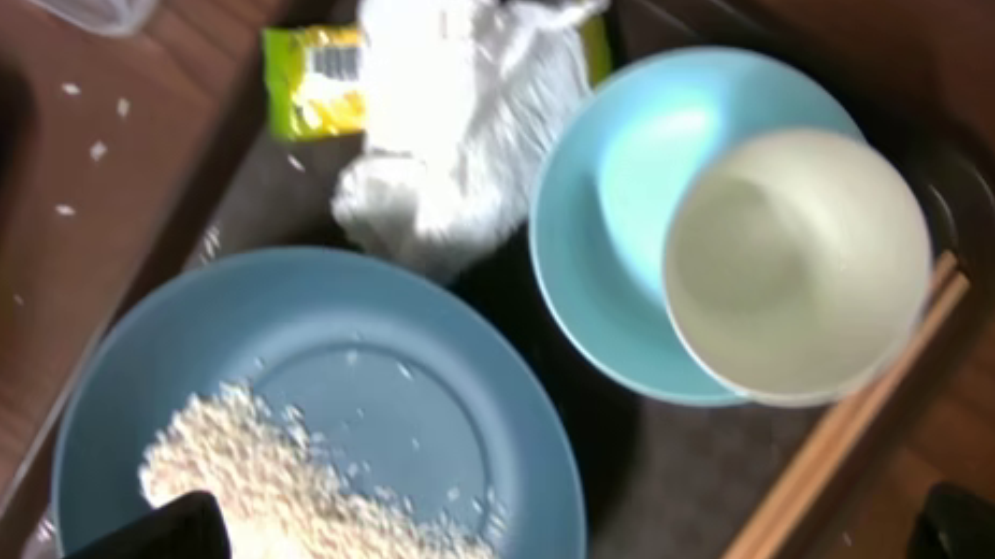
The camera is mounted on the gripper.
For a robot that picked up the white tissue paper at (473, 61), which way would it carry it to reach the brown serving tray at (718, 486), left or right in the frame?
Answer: Right.
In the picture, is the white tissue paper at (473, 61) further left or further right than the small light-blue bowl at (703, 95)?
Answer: Left.
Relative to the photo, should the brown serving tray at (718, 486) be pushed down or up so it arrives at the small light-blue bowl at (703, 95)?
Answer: Up.
